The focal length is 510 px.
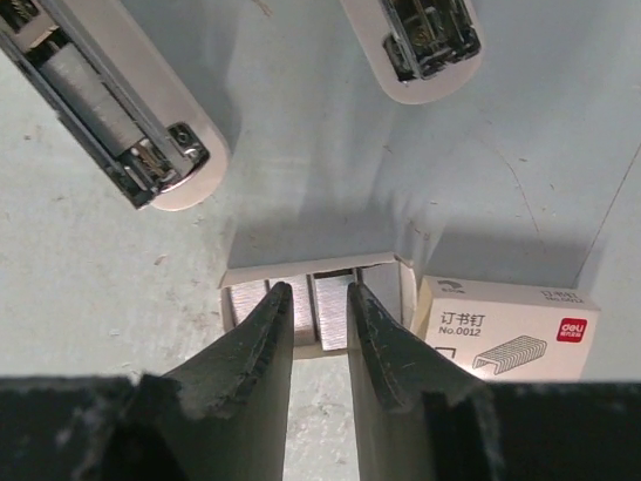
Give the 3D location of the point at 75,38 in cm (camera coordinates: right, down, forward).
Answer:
(-5.5, -4.6, 11.2)

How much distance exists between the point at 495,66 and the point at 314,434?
14.4 cm

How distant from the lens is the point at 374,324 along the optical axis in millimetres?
109

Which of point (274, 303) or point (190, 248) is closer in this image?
point (274, 303)

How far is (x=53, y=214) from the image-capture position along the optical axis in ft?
0.52

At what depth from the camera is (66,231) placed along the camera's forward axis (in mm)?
160

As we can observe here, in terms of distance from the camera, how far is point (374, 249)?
16.4 centimetres

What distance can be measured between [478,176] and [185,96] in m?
0.09

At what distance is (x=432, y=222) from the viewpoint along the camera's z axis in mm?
160

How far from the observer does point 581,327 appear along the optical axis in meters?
0.16

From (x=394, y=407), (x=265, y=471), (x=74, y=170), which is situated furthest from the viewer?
(x=74, y=170)

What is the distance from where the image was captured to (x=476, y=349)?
0.521 feet

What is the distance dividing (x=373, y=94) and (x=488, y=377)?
9.6 cm

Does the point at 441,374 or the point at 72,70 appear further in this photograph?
the point at 72,70

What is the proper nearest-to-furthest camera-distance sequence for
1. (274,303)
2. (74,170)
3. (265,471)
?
1. (265,471)
2. (274,303)
3. (74,170)

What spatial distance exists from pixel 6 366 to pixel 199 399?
147 millimetres

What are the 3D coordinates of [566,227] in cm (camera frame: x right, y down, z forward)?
(7.9, -0.4, 16.2)

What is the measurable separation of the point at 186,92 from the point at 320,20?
0.04 metres

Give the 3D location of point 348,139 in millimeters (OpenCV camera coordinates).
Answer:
(8, -30, 150)

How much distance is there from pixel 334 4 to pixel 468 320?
10.0 centimetres

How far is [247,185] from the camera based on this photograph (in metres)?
0.15

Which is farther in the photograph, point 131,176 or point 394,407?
point 131,176

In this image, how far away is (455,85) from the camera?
0.442ft
